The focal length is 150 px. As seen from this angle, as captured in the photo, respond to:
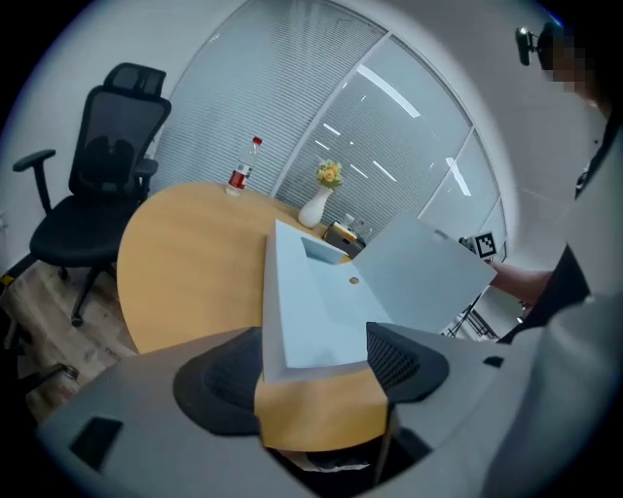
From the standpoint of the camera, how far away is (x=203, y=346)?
5.3cm

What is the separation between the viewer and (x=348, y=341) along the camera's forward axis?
0.156m

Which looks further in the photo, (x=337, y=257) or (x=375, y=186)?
(x=375, y=186)

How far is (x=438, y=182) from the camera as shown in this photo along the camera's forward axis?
97.0cm

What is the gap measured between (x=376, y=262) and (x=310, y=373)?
1.178 feet

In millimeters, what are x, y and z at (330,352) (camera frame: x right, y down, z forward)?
(18, 105, 132)

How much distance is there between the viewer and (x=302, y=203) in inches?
39.47

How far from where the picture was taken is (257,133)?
2.468 ft

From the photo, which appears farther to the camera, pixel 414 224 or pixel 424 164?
pixel 424 164

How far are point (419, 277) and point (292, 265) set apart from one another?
11.47 inches

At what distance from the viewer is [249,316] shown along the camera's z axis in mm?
175

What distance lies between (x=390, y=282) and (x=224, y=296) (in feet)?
1.194

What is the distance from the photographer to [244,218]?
402mm

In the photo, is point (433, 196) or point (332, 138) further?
point (433, 196)

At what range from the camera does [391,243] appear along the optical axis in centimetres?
39.7

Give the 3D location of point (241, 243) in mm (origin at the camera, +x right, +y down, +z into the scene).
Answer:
(-153, -14, 297)

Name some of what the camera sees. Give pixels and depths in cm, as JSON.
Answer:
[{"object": "light-blue file case", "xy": [312, 302], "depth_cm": 18.3}]

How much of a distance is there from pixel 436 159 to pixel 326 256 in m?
1.318
